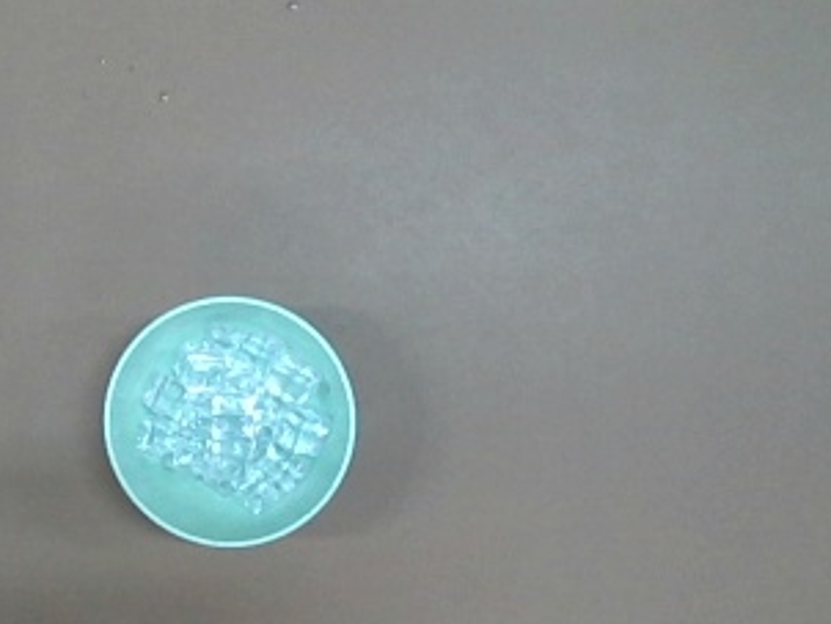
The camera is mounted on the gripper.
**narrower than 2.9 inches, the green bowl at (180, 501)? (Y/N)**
N.

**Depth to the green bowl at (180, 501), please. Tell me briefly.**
From the lens, the green bowl at (180, 501) is about 59.9 centimeters away.

